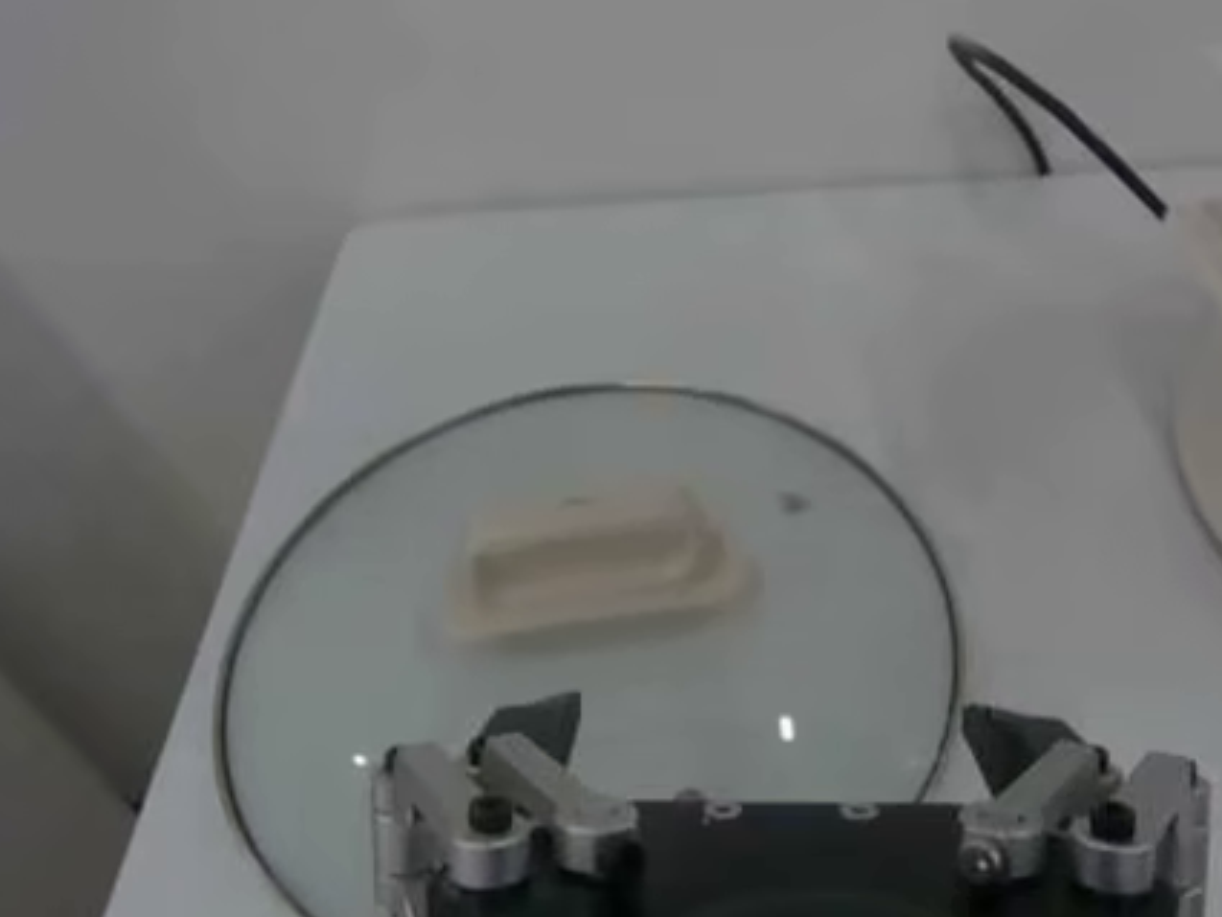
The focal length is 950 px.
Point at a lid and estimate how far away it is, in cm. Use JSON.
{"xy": [634, 547], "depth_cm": 33.4}
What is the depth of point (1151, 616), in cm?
37.1
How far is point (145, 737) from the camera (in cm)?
93.1
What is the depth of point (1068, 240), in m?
0.57
